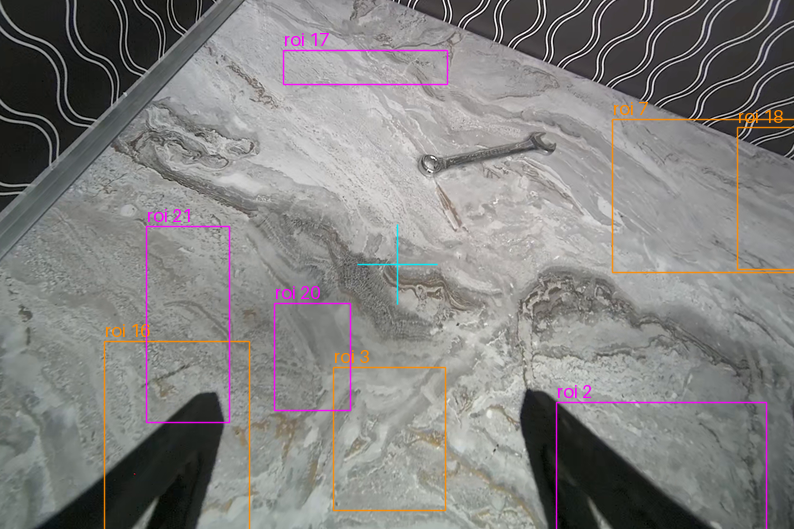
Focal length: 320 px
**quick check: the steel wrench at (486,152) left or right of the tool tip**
right

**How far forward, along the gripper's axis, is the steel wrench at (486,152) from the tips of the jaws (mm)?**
about 285 mm

